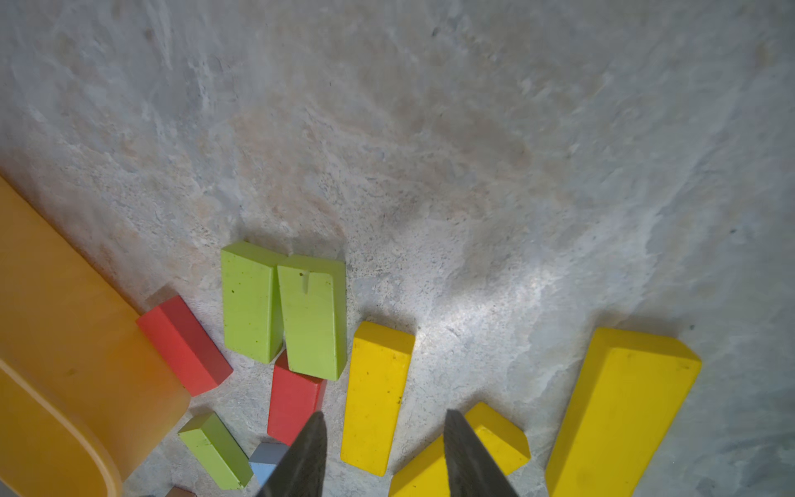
### If one sentence says the red block at (169, 325) is not left of centre and another says the red block at (169, 325) is not right of centre, which sentence is correct, the first or the second?
The second

### If a cursor moved straight across the picture from left to right, would it pass the red block at (169, 325) before the yellow building block at (382, 346)?
Yes

